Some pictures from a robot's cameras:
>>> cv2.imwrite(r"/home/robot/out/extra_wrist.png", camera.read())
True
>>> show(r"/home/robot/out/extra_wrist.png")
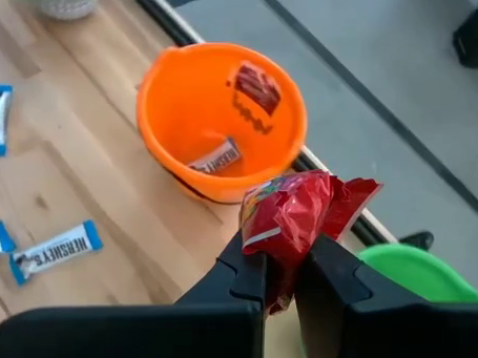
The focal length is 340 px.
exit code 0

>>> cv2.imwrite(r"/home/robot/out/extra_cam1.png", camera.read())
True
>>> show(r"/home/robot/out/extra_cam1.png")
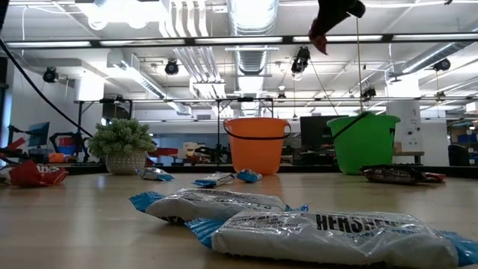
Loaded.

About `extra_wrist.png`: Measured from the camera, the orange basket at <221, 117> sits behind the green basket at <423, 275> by 12.7 cm.
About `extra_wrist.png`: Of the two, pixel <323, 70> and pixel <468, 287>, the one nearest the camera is pixel <468, 287>.
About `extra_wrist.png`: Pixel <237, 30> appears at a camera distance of 172.3 cm.
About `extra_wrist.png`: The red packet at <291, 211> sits 8.9 cm from the camera.
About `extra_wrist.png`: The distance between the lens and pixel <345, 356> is 6.2 cm.
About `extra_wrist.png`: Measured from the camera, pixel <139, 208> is 41.9 cm away.
